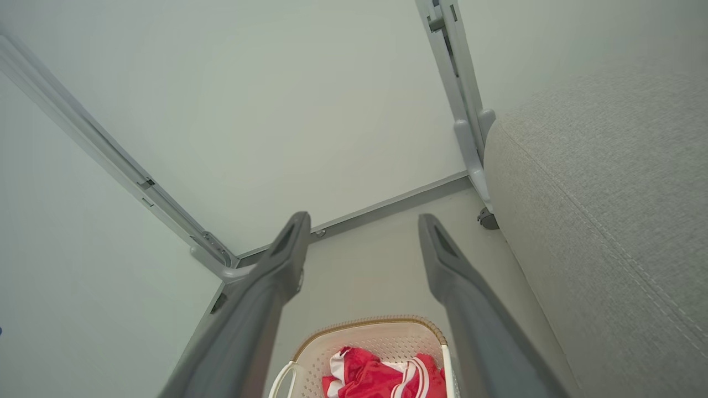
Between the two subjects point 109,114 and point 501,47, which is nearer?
point 501,47

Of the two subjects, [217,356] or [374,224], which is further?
[374,224]

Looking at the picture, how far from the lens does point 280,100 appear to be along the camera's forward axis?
737mm

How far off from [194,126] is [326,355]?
0.713m

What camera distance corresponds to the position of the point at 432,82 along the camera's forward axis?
0.685m

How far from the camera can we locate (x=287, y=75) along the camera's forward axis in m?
0.700

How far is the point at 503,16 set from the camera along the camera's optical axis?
593 millimetres

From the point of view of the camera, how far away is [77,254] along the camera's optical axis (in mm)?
635

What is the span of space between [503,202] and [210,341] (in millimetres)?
467

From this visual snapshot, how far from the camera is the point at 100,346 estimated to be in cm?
62.0

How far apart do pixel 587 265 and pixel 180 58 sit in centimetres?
90.2

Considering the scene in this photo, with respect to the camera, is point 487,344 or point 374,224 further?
point 374,224

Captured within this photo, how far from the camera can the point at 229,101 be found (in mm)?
745

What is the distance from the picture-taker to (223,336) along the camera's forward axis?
0.061 m

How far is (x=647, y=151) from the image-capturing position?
0.243m

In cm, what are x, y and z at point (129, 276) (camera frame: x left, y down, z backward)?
(60.7, 21.4, -72.3)

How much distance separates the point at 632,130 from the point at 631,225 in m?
0.120

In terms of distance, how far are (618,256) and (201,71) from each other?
0.874 m

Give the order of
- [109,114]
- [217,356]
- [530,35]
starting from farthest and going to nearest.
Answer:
[109,114] → [530,35] → [217,356]

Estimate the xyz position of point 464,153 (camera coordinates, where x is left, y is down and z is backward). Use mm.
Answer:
(-318, -127, -770)

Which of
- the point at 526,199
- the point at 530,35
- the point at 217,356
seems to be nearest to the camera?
the point at 217,356

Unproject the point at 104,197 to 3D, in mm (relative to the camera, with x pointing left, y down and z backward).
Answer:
(685, -3, -729)

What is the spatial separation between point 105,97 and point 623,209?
44.34 inches
